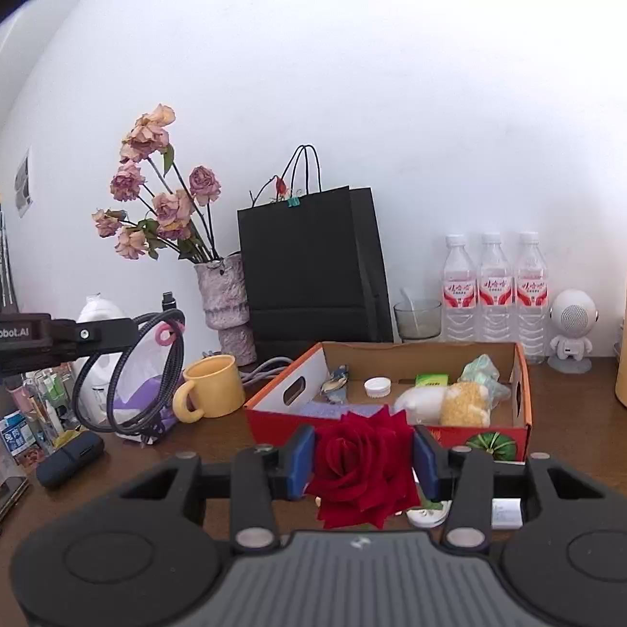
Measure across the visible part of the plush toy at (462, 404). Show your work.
Real size ~ 5.6 cm
Edge pixels: (441, 404), (488, 404)
Size in pixels = 488 - 441 = 47 px
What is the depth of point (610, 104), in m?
0.396
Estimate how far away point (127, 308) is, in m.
1.041
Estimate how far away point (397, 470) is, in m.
0.126
